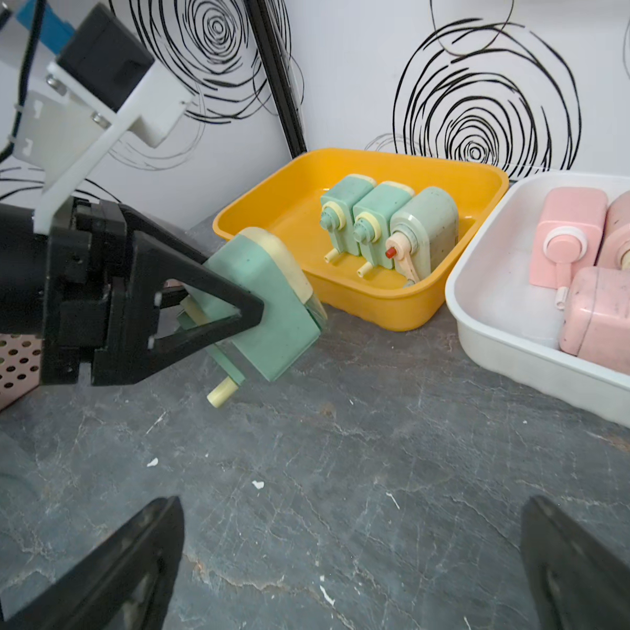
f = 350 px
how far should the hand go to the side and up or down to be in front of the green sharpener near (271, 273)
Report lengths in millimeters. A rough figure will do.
left: 51 mm; up: 10 mm
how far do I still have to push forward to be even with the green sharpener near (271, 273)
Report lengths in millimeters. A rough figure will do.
145 mm
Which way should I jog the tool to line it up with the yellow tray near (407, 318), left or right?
right
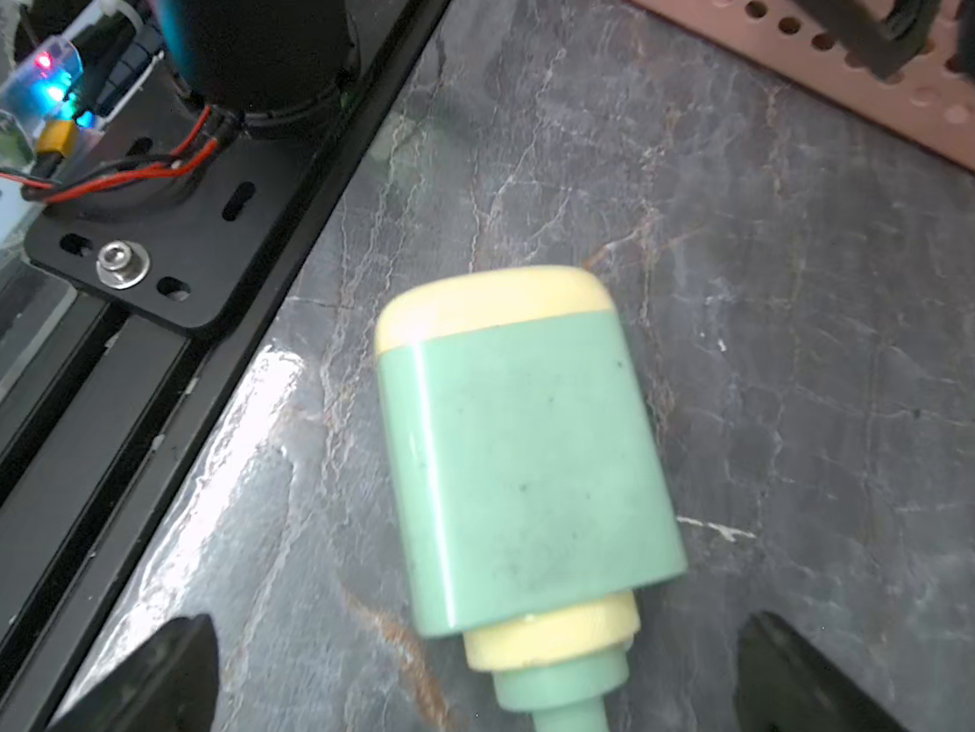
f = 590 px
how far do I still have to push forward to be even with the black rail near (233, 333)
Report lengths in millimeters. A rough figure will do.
108 mm
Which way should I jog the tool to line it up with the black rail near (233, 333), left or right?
left
